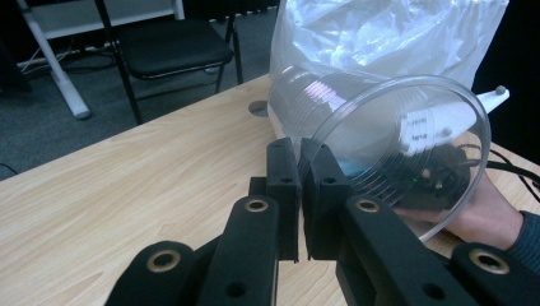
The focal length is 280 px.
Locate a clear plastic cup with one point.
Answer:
[382, 147]

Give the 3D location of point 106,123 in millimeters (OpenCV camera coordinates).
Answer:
(-803, -148, 1348)

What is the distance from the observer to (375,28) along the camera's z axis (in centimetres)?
21.3

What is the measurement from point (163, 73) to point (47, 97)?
983 millimetres

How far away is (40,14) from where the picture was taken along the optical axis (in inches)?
52.52

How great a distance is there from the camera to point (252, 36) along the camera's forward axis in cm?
212.9

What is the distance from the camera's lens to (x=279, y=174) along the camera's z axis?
87 millimetres

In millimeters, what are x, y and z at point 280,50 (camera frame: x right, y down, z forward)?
(9, -85, 228)

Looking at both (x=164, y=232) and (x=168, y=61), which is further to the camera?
(x=168, y=61)

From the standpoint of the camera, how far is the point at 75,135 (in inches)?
50.26

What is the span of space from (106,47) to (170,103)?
82.2cm

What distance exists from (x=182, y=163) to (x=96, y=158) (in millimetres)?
121

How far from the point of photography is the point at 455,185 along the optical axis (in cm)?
15.5

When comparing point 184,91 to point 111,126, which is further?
point 184,91

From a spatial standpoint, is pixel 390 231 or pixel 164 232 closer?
pixel 390 231

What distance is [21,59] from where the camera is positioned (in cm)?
157.9

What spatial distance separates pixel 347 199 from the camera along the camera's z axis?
0.262 feet

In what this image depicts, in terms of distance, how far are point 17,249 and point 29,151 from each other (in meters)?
1.200
